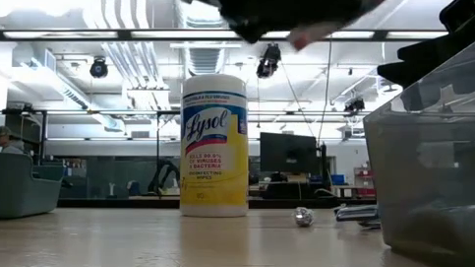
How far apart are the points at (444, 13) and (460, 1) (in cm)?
2.6
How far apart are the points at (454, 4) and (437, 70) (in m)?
0.076
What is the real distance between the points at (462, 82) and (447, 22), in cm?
8.0
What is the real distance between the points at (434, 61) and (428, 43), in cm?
2.1
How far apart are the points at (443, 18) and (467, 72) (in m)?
0.113
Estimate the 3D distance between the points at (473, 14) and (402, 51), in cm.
10.5
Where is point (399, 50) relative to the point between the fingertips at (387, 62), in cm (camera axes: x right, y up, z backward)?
-0.1, 0.6, 2.3
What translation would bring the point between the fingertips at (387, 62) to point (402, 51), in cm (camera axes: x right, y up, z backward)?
0.2, 0.5, 2.4
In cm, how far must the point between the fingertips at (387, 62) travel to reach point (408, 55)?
2.7
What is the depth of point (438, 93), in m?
0.419
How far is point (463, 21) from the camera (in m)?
0.376
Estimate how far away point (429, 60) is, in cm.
33.6
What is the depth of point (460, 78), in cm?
36.9
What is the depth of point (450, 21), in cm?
39.1
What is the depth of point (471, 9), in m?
0.362
